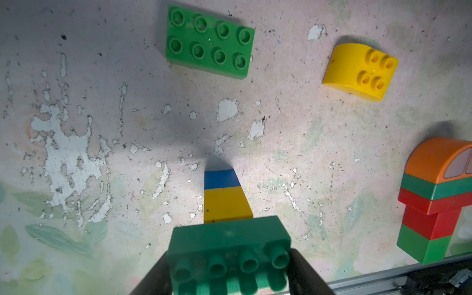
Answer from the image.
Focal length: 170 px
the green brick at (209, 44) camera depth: 5 in.
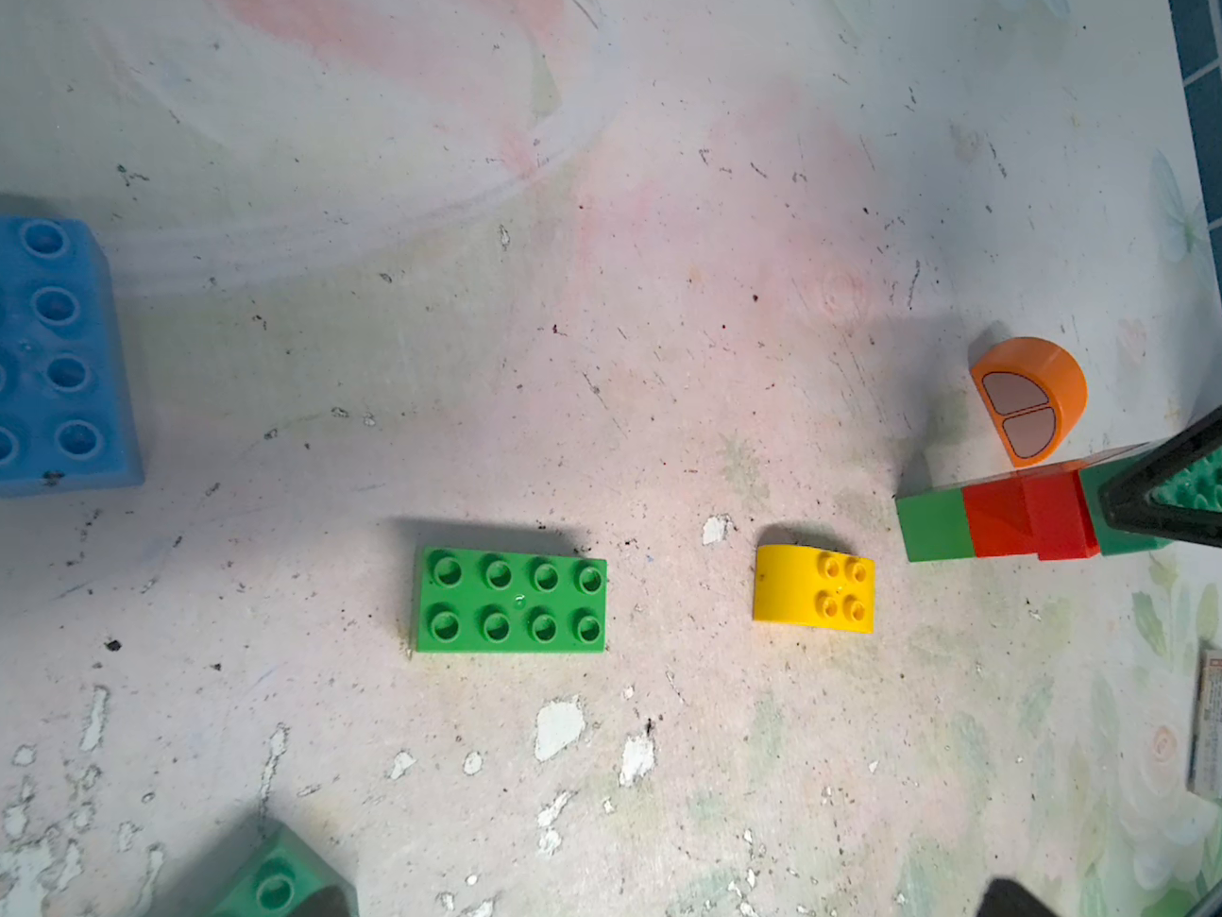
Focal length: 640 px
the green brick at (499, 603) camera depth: 8 in.
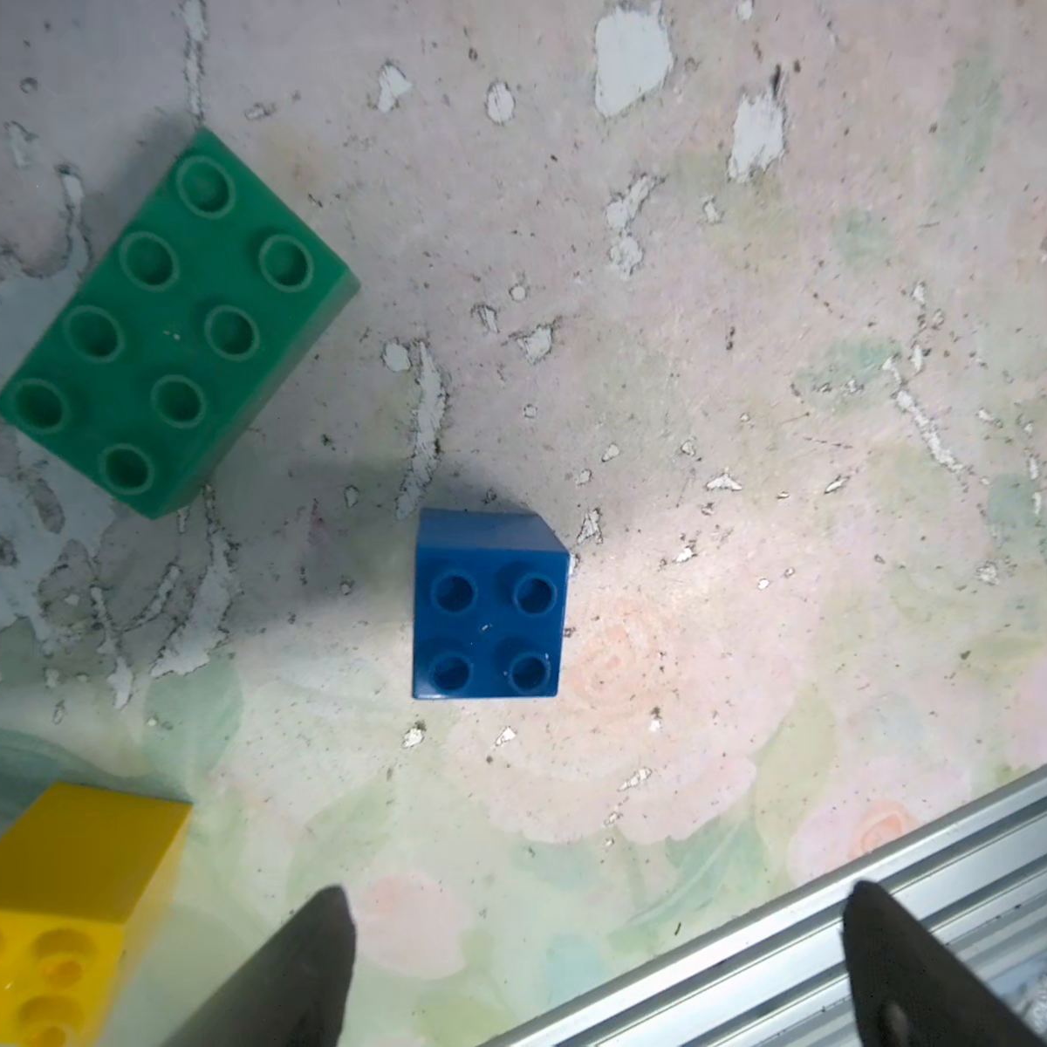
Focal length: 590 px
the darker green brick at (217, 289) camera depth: 4 in.
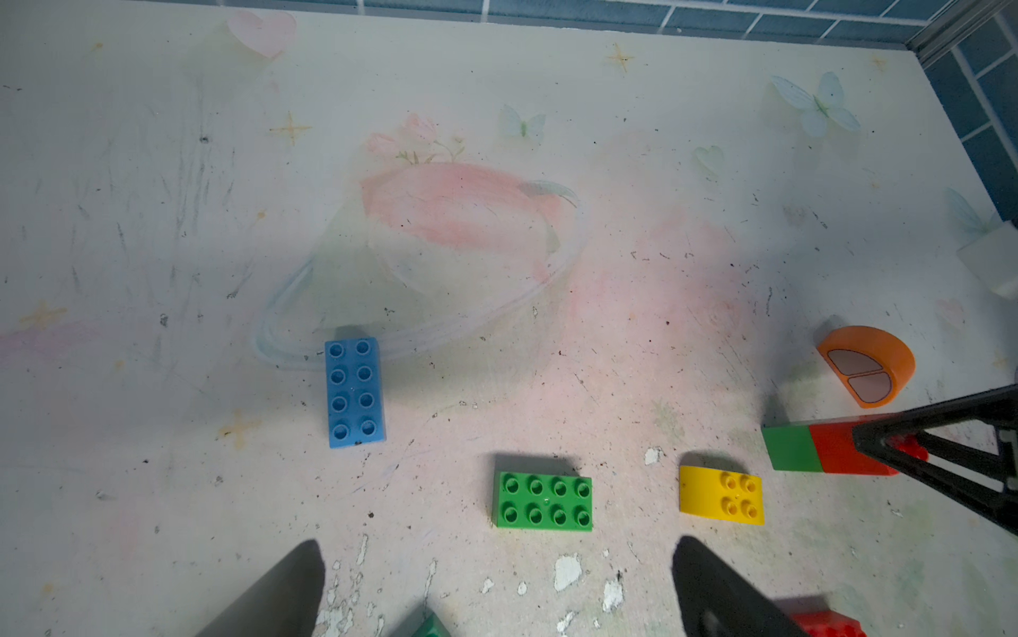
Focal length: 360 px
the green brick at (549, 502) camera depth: 9 in.
